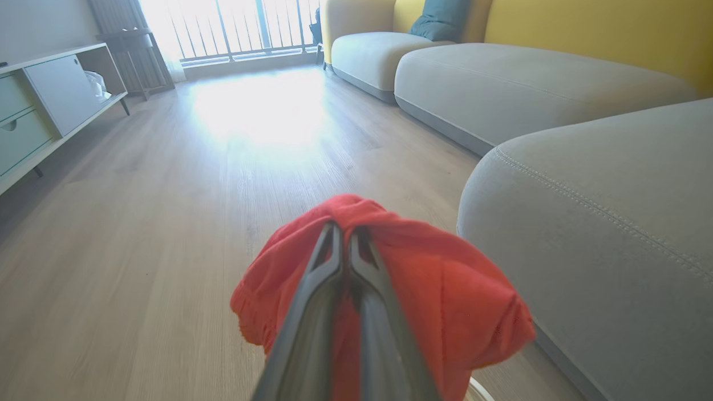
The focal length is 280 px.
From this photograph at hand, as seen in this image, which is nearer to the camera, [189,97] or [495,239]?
[495,239]

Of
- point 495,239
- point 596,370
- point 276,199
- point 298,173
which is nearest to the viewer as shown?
point 596,370

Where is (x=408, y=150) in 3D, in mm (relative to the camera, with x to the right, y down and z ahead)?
(233, -226, 1261)

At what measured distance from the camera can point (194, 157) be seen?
130.4 centimetres

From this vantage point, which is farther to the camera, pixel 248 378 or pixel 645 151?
pixel 248 378

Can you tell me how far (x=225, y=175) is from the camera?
115.0 centimetres

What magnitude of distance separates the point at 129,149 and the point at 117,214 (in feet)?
2.209

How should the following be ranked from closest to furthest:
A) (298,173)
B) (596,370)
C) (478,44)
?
(596,370) < (298,173) < (478,44)

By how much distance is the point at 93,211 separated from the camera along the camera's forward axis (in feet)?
3.273

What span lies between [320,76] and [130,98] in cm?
169.1

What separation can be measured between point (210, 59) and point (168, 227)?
2701mm

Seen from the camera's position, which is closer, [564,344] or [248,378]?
[564,344]

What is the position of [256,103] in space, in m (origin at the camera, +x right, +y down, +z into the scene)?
(-0.719, -0.696, 1.984)

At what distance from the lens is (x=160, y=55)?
7.822ft

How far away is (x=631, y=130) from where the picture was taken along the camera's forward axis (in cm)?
45.6

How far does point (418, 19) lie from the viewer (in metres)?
1.877

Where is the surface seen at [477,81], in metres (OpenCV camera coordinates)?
(0.449, -0.445, 1.030)

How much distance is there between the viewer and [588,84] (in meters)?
0.746

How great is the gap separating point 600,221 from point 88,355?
0.963 m

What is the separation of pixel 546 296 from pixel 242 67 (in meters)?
3.351

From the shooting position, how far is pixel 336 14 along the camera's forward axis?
2.300 meters

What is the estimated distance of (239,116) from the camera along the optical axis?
1765 millimetres

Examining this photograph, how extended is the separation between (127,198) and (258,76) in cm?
208.3
